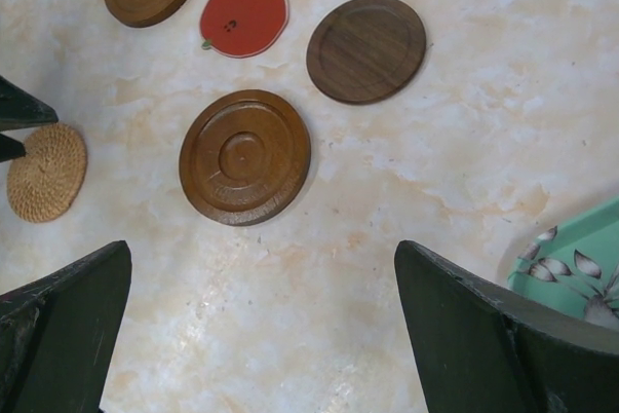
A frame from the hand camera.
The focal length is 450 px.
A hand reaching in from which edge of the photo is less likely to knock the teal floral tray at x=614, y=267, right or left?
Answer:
left
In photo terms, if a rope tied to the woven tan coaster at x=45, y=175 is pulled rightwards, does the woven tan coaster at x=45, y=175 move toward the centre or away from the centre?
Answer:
toward the centre
